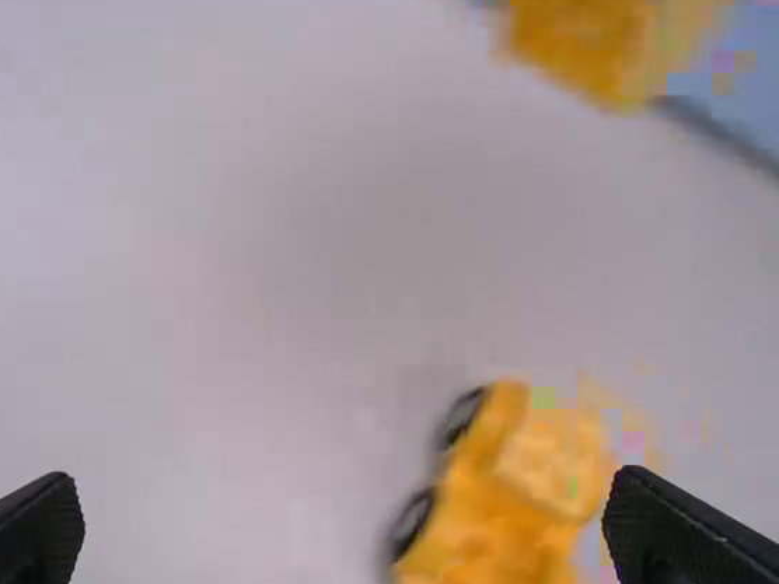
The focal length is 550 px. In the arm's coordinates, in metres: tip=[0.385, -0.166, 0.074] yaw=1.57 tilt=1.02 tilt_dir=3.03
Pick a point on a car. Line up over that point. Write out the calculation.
Car: at (481, 542)
Spot straight below the gripper: (287, 569)
Gap right in the picture: about 0.064 m
Gap up in the picture: about 0.008 m
Picture right, in the arm's axes = (cos(yaw), sin(yaw)) = (cos(1.57), sin(1.57)) = (0.001, 1.000)
Picture up, in the arm's axes = (-sin(yaw), cos(yaw)) = (-1.000, 0.001)
Move = gap right * picture right + gap up * picture up = 0.064 * (0.001, 1.000) + 0.008 * (-1.000, 0.001) = (-0.008, 0.064) m
New position = tip + move = (0.385, -0.166) + (-0.008, 0.064) = (0.377, -0.102) m
Length of the move = sqrt((-0.008)^2 + 0.064^2) = 0.064 m
Lined up to begin with (within 0.02 m)? 0.064 >= 0.02, so no
